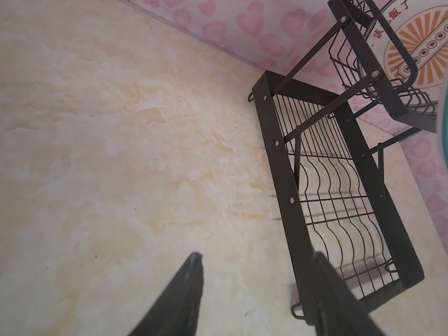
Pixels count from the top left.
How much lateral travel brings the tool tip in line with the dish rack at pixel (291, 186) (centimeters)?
6.0 cm to the right.
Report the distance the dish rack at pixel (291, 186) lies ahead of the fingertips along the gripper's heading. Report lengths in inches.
Approx. 8.9 in.
